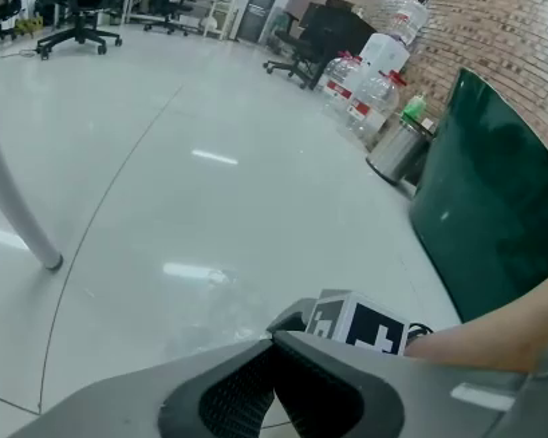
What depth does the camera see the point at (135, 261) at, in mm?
268

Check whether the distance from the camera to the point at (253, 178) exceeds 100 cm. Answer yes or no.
no

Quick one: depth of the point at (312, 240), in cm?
46.5

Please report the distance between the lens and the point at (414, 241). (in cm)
71.1

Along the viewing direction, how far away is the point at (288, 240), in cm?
43.3

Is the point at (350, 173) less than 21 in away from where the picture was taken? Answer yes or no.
no

